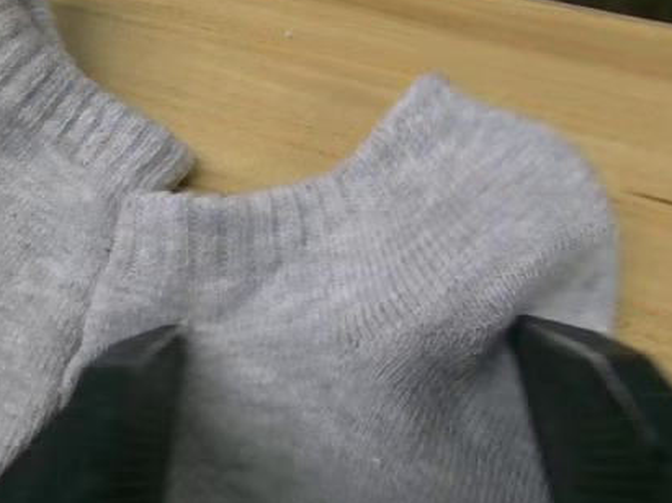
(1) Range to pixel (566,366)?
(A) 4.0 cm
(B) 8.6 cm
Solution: (B) 8.6 cm
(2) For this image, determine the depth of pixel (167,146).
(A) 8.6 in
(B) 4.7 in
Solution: (B) 4.7 in
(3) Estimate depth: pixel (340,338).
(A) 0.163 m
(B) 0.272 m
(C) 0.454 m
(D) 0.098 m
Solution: (D) 0.098 m
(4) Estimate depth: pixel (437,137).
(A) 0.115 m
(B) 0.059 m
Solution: (A) 0.115 m
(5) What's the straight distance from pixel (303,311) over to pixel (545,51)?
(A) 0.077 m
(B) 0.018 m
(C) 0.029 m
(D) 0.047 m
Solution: (A) 0.077 m
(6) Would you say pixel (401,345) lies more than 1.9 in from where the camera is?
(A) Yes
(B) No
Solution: (A) Yes
